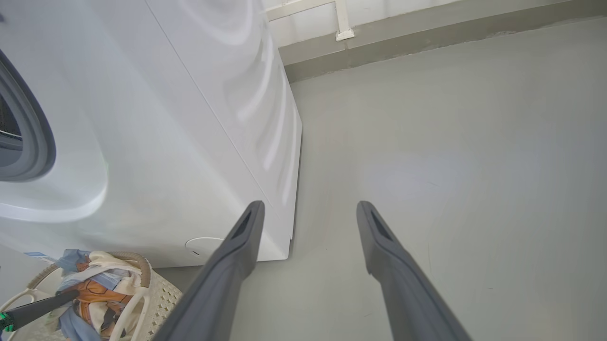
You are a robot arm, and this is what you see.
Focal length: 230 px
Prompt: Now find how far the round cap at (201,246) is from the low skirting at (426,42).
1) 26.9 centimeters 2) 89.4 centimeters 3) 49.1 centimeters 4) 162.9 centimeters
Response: 2) 89.4 centimeters

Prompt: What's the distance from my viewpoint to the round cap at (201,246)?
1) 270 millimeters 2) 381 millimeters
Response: 2) 381 millimeters

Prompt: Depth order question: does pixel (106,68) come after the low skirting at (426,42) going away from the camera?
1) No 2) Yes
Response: 1) No

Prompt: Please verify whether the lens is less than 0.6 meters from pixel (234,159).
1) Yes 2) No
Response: 1) Yes

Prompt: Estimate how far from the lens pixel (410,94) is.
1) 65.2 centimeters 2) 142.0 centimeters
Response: 1) 65.2 centimeters

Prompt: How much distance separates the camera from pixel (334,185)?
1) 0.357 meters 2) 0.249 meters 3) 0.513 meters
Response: 3) 0.513 meters

